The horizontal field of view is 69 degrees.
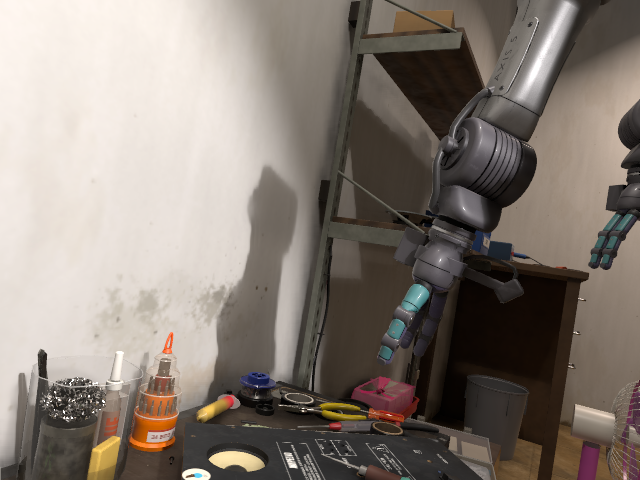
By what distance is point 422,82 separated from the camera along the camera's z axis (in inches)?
42.03

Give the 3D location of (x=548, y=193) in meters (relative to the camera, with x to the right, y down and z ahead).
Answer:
(1.261, -0.257, 2.579)

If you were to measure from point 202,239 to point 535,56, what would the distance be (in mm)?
454

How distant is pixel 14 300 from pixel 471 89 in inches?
38.32

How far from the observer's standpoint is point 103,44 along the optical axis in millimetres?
474

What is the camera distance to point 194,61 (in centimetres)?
58.5

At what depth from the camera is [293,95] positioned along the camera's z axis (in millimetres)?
792

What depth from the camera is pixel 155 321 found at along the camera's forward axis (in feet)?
1.922

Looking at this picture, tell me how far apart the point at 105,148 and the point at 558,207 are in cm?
256.4

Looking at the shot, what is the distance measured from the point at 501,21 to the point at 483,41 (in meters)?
0.445

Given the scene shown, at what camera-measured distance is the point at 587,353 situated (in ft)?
7.939

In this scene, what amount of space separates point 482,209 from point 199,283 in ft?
1.352

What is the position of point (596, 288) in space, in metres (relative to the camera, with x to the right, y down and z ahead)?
(1.439, 0.252, 2.431)

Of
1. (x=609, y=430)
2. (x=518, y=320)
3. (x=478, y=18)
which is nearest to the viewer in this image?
(x=609, y=430)

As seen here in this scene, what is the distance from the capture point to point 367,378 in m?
1.313

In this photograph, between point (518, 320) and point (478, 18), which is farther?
point (518, 320)

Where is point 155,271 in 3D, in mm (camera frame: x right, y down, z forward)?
(-202, 39, 575)

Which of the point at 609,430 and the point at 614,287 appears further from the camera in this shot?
the point at 614,287

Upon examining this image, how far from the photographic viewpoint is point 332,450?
494 mm

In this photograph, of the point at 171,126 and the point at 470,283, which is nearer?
the point at 171,126

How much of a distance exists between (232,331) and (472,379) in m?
1.559

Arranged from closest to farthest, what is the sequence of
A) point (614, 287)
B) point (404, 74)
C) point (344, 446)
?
point (344, 446), point (404, 74), point (614, 287)

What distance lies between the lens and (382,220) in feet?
4.102
